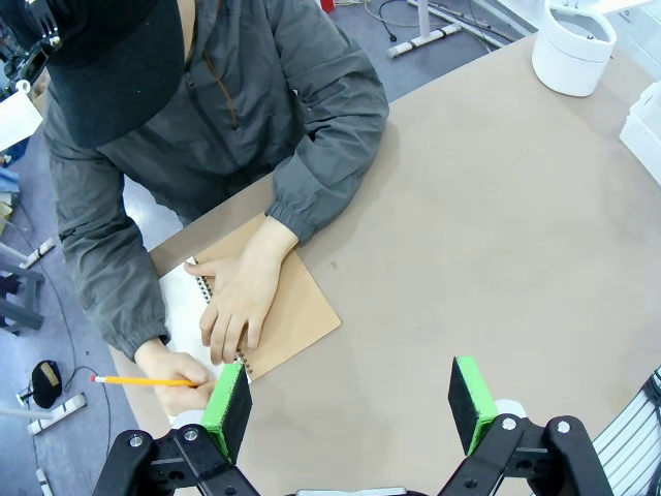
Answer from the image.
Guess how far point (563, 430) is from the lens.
~7.9 cm
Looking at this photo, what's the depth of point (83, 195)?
~47.2 cm
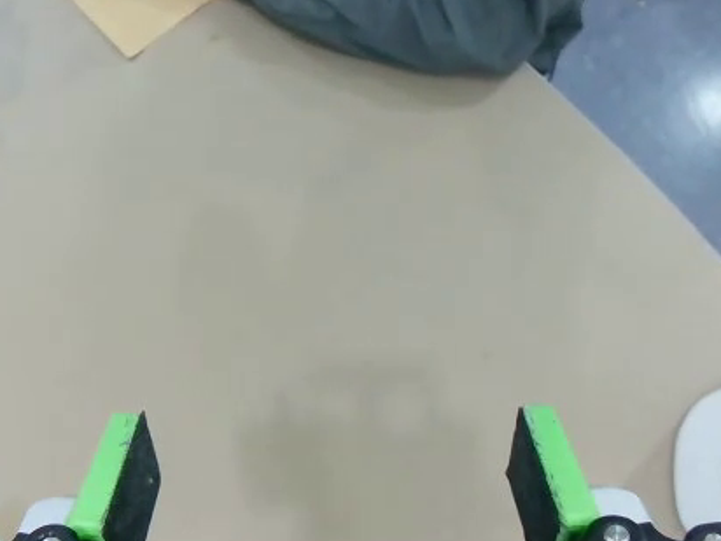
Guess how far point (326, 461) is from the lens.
~43.9 cm
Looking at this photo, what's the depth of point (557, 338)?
~46.2 cm
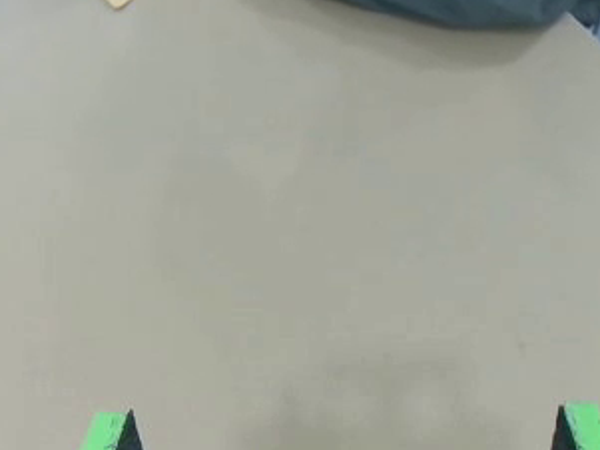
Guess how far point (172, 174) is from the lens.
~50.0 cm
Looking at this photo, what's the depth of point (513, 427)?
~42.9 cm
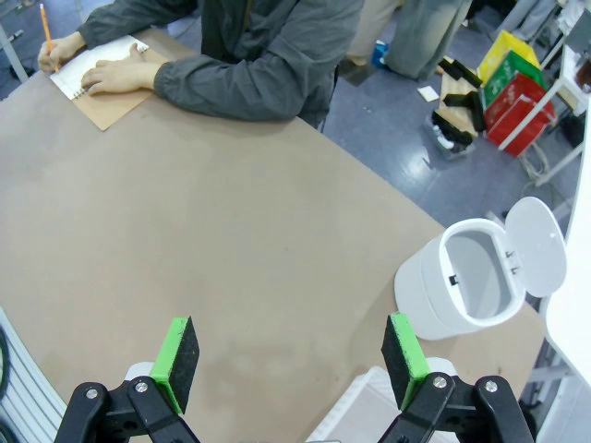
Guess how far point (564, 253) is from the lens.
~26.3 cm
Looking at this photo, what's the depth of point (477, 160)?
~179.4 cm
